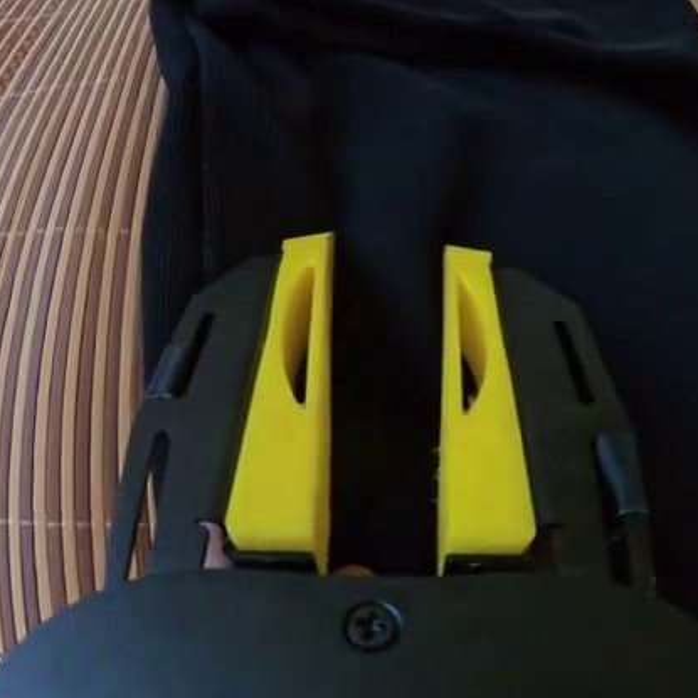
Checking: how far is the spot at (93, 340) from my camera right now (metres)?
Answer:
Estimated at 0.14 m.
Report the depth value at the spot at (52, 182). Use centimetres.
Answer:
The depth is 16 cm.
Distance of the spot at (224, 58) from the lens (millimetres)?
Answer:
Close to 180 mm.
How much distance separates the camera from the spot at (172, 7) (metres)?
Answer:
About 0.19 m from the camera.
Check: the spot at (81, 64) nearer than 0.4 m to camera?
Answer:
Yes
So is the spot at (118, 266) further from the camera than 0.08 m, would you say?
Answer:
Yes
